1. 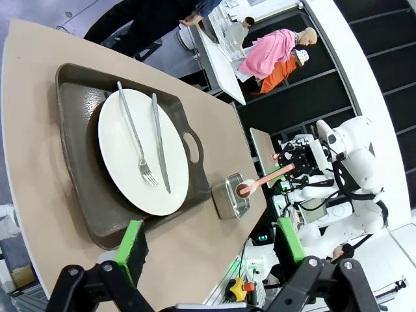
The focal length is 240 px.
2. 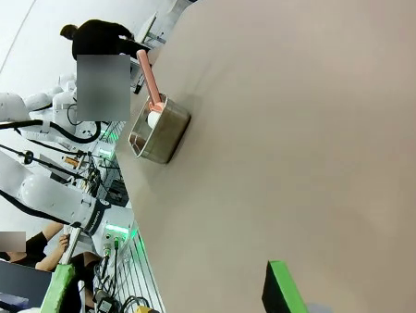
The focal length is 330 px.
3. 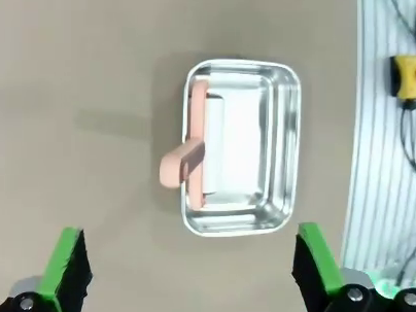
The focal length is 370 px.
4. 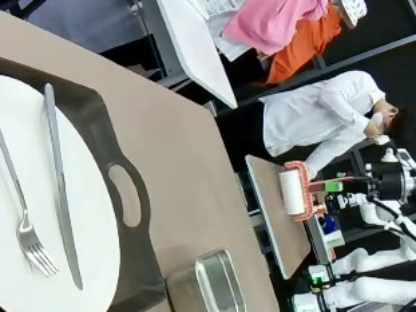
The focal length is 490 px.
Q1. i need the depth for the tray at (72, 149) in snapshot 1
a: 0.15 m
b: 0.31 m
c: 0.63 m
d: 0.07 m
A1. b

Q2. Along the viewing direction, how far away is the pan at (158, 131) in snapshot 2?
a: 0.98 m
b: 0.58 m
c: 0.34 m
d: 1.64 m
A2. b

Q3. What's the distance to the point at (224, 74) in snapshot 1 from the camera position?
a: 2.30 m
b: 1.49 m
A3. b

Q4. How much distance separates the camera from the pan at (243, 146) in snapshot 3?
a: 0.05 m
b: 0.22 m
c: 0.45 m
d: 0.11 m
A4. c

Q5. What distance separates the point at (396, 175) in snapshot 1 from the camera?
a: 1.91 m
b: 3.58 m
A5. b

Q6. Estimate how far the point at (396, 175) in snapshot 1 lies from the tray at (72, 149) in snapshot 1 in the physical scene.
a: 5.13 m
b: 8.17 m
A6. a

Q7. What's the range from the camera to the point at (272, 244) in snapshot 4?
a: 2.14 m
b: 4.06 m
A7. a

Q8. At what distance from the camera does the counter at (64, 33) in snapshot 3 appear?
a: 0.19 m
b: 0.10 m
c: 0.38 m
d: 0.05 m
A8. c

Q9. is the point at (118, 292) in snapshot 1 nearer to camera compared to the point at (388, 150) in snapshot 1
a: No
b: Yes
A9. b

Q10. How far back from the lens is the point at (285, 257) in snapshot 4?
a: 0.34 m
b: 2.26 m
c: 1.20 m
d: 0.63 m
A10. b

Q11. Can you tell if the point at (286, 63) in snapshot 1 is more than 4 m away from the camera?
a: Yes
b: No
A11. b

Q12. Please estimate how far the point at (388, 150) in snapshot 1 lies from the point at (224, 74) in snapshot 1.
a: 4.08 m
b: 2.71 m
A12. a

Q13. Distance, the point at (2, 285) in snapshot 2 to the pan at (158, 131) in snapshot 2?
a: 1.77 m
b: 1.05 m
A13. b

